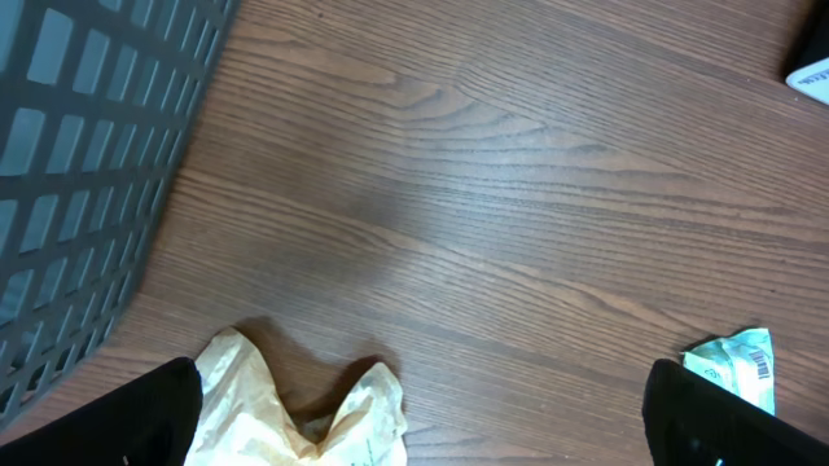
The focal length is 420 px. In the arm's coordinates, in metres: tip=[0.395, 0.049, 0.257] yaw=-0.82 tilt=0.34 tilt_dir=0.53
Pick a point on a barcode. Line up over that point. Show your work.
Barcode: at (758, 356)
Going straight down, the gripper lands at: (392, 235)
Offset right in the image ≈ 0.334 m
Offset up in the image ≈ -0.108 m
Image right, in the arm's axes = (cos(yaw), sin(yaw)) = (cos(-0.82), sin(-0.82)) = (0.682, -0.731)
Image up, in the arm's axes = (-sin(yaw), cos(yaw)) = (0.731, 0.682)
Move = offset right · image right + offset up · image up = 0.334 · (0.682, -0.731) + (-0.108) · (0.731, 0.682) = (0.149, -0.318) m
New position = tip + move = (0.395, 0.049) + (0.149, -0.318) = (0.544, -0.269) m
Length of the move = √(0.149² + (-0.318)²) = 0.351 m
Lined up before the move (within 0.02 m)? 0.351 ≥ 0.02, so no
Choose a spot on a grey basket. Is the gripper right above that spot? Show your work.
Grey basket: at (108, 60)
Going straight down, the gripper lands at: (392, 235)
Offset right in the image ≈ -0.128 m
Offset up in the image ≈ 0.096 m
Image right, in the arm's axes = (cos(yaw), sin(yaw)) = (cos(-0.82), sin(-0.82)) = (0.682, -0.731)
Image up, in the arm's axes = (-sin(yaw), cos(yaw)) = (0.731, 0.682)
Move = offset right · image right + offset up · image up = -0.128 · (0.682, -0.731) + 0.096 · (0.731, 0.682) = (-0.017, 0.159) m
New position = tip + move = (0.395, 0.049) + (-0.017, 0.159) = (0.378, 0.208) m
Length of the move = √((-0.017)² + 0.159²) = 0.160 m
Lined up (within 0.02 m)? 0.160 ≥ 0.02, so no
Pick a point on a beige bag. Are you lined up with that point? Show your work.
Beige bag: at (249, 435)
Going straight down, the gripper lands at: (392, 235)
Offset right in the image ≈ -0.106 m
Offset up in the image ≈ -0.143 m
Image right, in the arm's axes = (cos(yaw), sin(yaw)) = (cos(-0.82), sin(-0.82)) = (0.682, -0.731)
Image up, in the arm's axes = (-sin(yaw), cos(yaw)) = (0.731, 0.682)
Move = offset right · image right + offset up · image up = -0.106 · (0.682, -0.731) + (-0.143) · (0.731, 0.682) = (-0.177, -0.020) m
New position = tip + move = (0.395, 0.049) + (-0.177, -0.020) = (0.218, 0.029) m
Length of the move = √((-0.177)² + (-0.020)²) = 0.178 m
Lined up (within 0.02 m)? 0.178 ≥ 0.02, so no
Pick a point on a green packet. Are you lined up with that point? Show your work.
Green packet: at (732, 360)
Going straight down, the gripper lands at: (392, 235)
Offset right in the image ≈ 0.307 m
Offset up in the image ≈ -0.110 m
Image right, in the arm's axes = (cos(yaw), sin(yaw)) = (cos(-0.82), sin(-0.82)) = (0.682, -0.731)
Image up, in the arm's axes = (-sin(yaw), cos(yaw)) = (0.731, 0.682)
Move = offset right · image right + offset up · image up = 0.307 · (0.682, -0.731) + (-0.110) · (0.731, 0.682) = (0.129, -0.299) m
New position = tip + move = (0.395, 0.049) + (0.129, -0.299) = (0.524, -0.250) m
Length of the move = √(0.129² + (-0.299)²) = 0.326 m
Lined up (within 0.02 m)? 0.326 ≥ 0.02, so no
